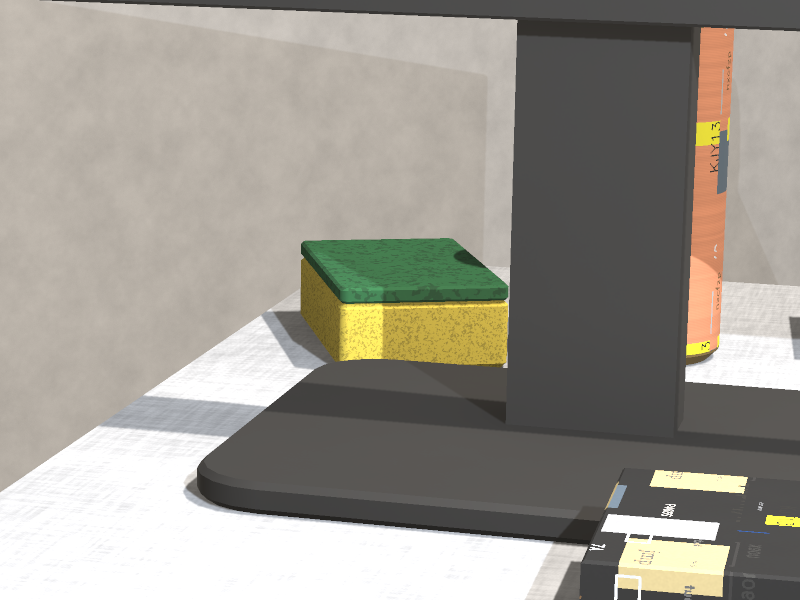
<question>How far is the sponge at (404, 301) from me, looking through this camera (m)?</question>
<answer>0.881 meters</answer>
<question>In terms of depth, which comes first from the camera: pixel (445, 309) or pixel (550, 354)?</question>
<answer>pixel (550, 354)</answer>
<question>Need to know the nearer one: pixel (418, 251) or pixel (634, 594).</question>
<answer>pixel (634, 594)</answer>
<question>So how far away from us is pixel (566, 223) in this picture (m)?</question>
<answer>0.757 meters</answer>
<question>Measure the sponge at (404, 301) to pixel (418, 251), straight line. Use m.</question>
<answer>0.072 meters</answer>
<question>Ranking pixel (781, 586) and pixel (549, 342) by distance from the camera, which comes out farther?</question>
<answer>pixel (549, 342)</answer>
